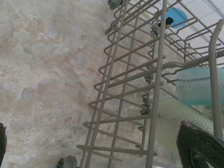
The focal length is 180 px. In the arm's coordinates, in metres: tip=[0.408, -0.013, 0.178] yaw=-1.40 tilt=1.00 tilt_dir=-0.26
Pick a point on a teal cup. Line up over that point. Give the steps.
Teal cup: pixel (205, 85)
Where the gripper would land: (18, 139)
Error right in the image ≈ 0.281 m
Error up in the image ≈ 0.090 m
Image right, in the arm's axes = (cos(yaw), sin(yaw)) = (cos(-1.40), sin(-1.40)) = (0.170, -0.985)
Image up, in the arm's axes = (-sin(yaw), cos(yaw)) = (0.985, 0.170)
Move = error right * image right + error up * image up = 0.281 * (0.170, -0.985) + 0.090 * (0.985, 0.170) = (0.136, -0.261) m
Target = tip + move = (0.408, -0.013) + (0.136, -0.261) = (0.544, -0.274) m
Length of the move = sqrt(0.136^2 + (-0.261)^2) = 0.294 m
Lined up already (within 0.02 m)? 0.294 >= 0.02, so no
